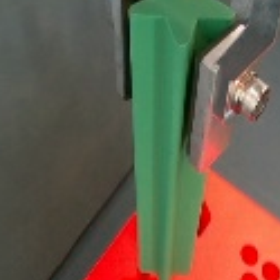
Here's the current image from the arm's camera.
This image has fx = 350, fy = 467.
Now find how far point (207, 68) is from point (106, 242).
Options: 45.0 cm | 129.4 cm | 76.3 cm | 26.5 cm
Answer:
26.5 cm
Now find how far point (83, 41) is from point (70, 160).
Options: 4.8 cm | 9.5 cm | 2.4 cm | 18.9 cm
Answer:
9.5 cm
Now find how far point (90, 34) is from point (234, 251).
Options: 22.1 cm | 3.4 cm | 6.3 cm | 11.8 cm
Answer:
22.1 cm
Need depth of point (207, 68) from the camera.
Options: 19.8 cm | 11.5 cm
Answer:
11.5 cm
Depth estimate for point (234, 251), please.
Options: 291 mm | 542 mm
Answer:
291 mm
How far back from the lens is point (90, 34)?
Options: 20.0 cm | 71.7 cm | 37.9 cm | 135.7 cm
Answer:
37.9 cm
